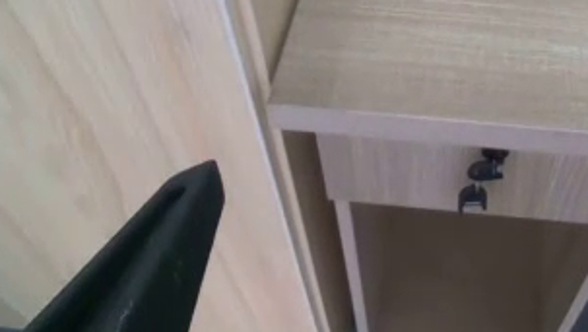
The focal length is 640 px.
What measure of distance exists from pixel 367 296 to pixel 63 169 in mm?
406

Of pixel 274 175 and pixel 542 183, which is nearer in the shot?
pixel 542 183

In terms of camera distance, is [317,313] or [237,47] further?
[317,313]

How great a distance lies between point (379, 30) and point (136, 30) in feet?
0.59

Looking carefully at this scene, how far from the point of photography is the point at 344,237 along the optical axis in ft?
2.25

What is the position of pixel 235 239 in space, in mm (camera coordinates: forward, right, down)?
(694, -58, 79)

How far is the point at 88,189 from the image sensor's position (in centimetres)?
66.2

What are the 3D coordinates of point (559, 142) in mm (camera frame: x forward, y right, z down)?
(445, 194, -17)

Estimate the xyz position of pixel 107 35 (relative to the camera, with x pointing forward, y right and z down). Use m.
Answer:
(0.477, -0.125, -0.088)

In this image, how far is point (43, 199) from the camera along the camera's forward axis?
0.70 meters

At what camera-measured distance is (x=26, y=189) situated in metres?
0.69

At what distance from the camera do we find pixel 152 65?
0.49 metres

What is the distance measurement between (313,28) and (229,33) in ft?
0.32

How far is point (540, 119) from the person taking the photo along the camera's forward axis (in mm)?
444

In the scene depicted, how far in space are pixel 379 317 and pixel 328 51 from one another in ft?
1.92

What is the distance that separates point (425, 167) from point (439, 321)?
523 mm

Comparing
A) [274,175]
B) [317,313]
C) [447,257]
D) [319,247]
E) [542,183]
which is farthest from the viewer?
[447,257]

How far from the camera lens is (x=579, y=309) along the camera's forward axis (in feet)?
2.37

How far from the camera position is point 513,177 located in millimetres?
507

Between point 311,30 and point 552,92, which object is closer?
point 552,92

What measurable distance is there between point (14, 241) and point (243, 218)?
1.017ft

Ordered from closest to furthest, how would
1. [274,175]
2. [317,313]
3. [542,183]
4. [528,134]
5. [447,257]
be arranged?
[528,134] → [542,183] → [274,175] → [317,313] → [447,257]

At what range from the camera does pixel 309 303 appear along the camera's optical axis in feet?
2.61
